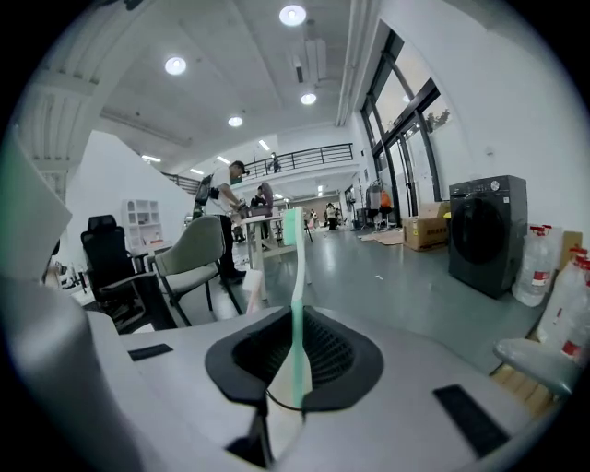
Prompt: Which is nearer in depth, the spot at <409, 203> or the spot at <418, 258>?
Response: The spot at <418, 258>.

Prompt: How far back from the lens is the spot at <271, 275>?
Response: Around 6.3 feet.

Prompt: I need to know if the spot at <372, 272> is closer than 6.9 feet to the camera. (Y/N)
Response: Y.

Prompt: What's the depth of the spot at <182, 224> in this frame?
Response: Around 12.7 feet.

Prompt: How far is the spot at <409, 203> from the spot at <372, 272>?
Response: Around 8.8 feet.

